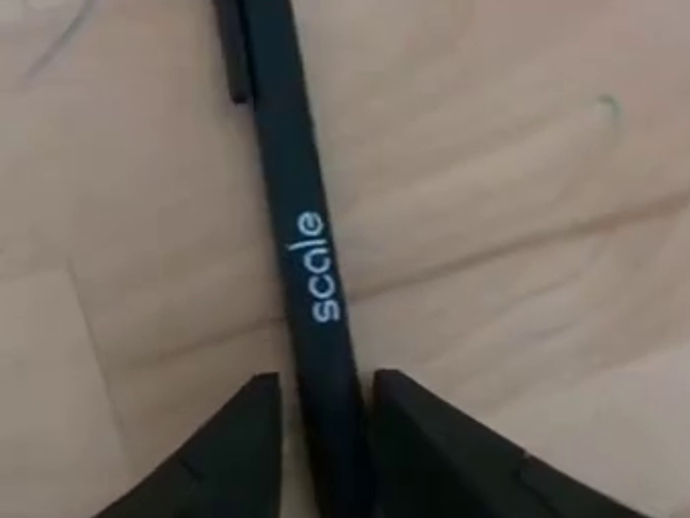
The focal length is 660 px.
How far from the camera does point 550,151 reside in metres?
0.12

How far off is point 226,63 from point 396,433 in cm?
6.3

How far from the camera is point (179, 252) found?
0.10 meters

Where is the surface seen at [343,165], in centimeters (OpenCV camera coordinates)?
(-0.1, -1.5, 11.1)

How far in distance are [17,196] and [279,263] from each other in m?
0.04

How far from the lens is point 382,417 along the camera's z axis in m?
0.10

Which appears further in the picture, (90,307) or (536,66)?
(536,66)

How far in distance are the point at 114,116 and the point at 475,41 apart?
0.06m

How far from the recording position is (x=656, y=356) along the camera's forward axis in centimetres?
11.3

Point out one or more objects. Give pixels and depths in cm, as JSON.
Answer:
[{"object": "slim matte-black pen", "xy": [297, 244], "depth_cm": 10.1}]

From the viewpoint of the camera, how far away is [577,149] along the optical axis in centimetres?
11.8

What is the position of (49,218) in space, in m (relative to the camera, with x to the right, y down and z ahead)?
(-0.048, -0.007, 0.101)

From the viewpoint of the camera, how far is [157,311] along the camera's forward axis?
0.10 metres

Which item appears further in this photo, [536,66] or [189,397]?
[536,66]

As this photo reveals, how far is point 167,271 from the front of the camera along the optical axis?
10.3 centimetres

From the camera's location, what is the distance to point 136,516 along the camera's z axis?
57mm

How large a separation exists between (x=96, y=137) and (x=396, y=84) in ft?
0.17
